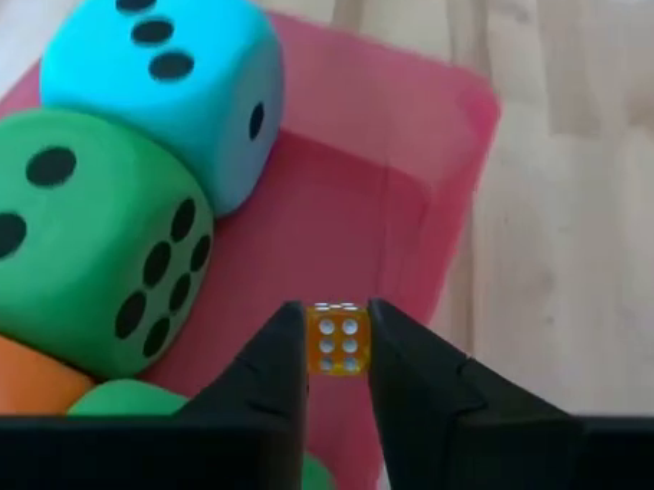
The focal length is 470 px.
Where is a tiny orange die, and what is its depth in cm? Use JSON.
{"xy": [338, 338], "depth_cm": 10.2}
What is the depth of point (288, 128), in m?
0.26
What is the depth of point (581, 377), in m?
0.20
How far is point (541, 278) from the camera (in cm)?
21.9
